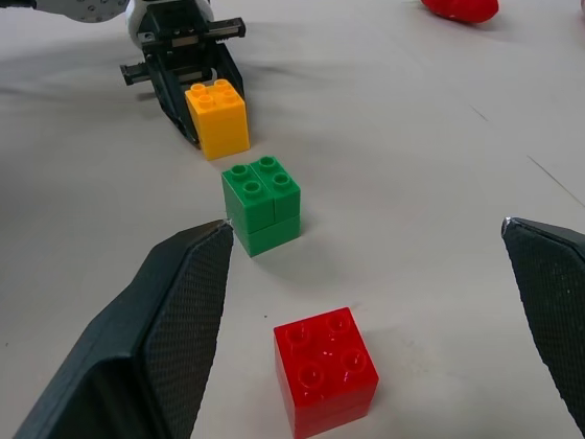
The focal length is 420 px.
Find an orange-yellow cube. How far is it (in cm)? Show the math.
Position in the image: (216, 107)
Edges: (211, 86), (229, 153)
Span in the image = √((229 - 211)² + (153 - 86)²) = 69 px
True span ≈ 4.5 cm
Depth = focal length × true span / span in the image = 420 × 4.5 / 69 = 27.4 cm
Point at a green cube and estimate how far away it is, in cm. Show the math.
Position in the image: (286, 192)
Edges: (266, 155), (292, 217)
Span in the image = √((292 - 266)² + (217 - 155)²) = 67 px
True span ≈ 3.6 cm
Depth = focal length × true span / span in the image = 420 × 3.6 / 67 = 22.6 cm
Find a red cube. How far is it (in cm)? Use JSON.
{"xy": [328, 376], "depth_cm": 14.2}
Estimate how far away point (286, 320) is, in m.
0.19
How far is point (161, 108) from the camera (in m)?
0.32
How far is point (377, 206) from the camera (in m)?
0.26
